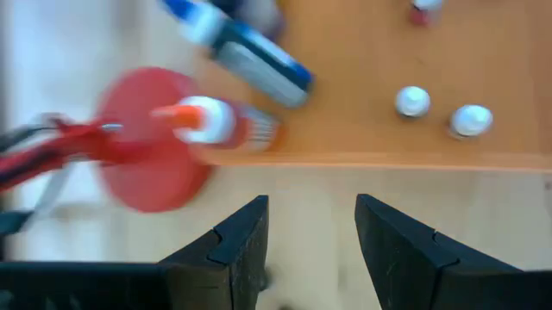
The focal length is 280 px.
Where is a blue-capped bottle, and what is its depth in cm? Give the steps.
Pixel: (244, 52)
Endpoints: (224, 67), (250, 27)
Apparent size = sqrt((250 - 224)^2 + (67 - 27)^2) = 48 px
Real size: about 3.2 cm
Depth = focal length * real size / apparent size = 280 * 3.2 / 48 = 18.7 cm
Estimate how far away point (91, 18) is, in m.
0.341
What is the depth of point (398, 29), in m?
0.213
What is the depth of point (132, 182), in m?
0.273
